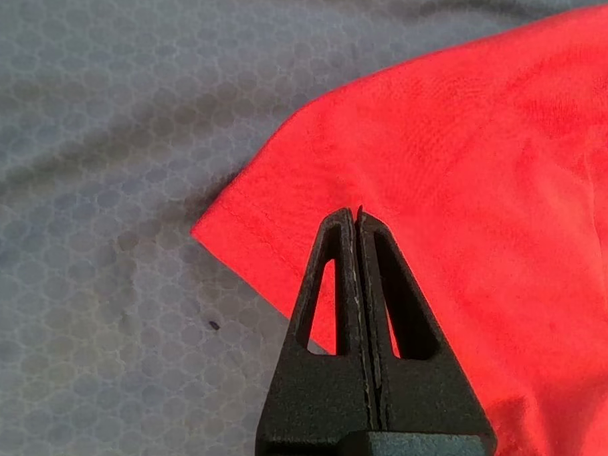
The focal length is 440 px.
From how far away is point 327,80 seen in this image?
0.145 m

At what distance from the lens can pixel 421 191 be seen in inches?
5.63

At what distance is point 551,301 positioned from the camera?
0.149 m

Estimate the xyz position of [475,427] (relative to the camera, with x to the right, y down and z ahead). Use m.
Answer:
(0.028, 0.033, 0.071)

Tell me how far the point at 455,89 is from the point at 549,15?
7.2 cm

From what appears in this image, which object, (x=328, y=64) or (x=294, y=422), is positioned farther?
(x=328, y=64)

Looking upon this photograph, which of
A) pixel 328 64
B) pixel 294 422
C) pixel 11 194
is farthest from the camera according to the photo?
pixel 328 64

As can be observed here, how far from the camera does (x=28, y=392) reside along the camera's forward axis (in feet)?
0.403

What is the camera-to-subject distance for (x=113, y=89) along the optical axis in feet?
0.427

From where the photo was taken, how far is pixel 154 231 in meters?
0.130

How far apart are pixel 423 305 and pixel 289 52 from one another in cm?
9.4

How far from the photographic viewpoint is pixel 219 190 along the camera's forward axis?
5.35 inches

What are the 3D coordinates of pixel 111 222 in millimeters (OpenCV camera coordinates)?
(-56, -1, 128)

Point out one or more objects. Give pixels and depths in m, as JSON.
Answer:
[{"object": "flat sleeve", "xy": [421, 158], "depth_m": 0.140}]

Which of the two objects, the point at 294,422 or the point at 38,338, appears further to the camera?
the point at 38,338

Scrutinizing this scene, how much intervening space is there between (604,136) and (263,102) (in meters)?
0.123

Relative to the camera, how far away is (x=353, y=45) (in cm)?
14.8

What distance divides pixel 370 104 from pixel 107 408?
0.120 m
